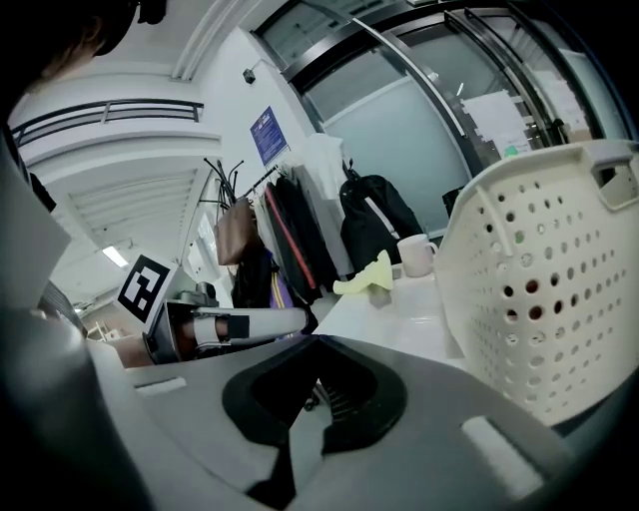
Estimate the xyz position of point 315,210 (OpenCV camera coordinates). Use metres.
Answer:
(-0.018, -0.249, 0.732)

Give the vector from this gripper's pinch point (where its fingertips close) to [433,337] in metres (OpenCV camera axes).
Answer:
(0.232, 0.099, 0.128)

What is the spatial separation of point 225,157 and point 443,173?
217.0 cm

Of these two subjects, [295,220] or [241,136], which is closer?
[295,220]

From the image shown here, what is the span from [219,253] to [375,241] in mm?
839

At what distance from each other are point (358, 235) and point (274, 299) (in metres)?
0.55

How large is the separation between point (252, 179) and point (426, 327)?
1602 mm

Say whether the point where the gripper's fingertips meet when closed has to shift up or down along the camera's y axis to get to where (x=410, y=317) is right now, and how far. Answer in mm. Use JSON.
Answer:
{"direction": "down", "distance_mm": 85}

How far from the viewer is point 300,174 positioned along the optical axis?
756 mm

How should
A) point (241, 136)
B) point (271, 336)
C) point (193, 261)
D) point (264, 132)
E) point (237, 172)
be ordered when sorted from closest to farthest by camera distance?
1. point (271, 336)
2. point (237, 172)
3. point (264, 132)
4. point (241, 136)
5. point (193, 261)

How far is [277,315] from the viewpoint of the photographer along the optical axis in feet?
0.44

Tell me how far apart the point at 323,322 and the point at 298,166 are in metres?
0.79

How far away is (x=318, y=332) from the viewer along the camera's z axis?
33.0 cm

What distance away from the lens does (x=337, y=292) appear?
48.7 centimetres

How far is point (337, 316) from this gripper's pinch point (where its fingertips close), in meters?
0.29

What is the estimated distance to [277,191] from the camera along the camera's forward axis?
79.8cm

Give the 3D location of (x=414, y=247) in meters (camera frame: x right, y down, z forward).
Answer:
(0.241, -0.033, 0.341)

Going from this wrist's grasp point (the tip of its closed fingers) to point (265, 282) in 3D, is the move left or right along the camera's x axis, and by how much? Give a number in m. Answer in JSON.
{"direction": "left", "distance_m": 0.278}

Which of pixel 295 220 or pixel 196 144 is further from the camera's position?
pixel 196 144

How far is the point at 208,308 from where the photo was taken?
111mm

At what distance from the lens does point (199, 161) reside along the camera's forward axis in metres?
1.31

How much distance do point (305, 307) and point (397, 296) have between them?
56.4 centimetres

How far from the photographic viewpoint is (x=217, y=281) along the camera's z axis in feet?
4.33

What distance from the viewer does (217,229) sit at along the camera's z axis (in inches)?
31.95

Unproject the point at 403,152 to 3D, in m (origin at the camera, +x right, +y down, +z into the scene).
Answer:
(0.637, -0.807, 0.903)

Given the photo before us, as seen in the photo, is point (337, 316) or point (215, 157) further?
point (215, 157)

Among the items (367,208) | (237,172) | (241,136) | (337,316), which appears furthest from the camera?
(241,136)
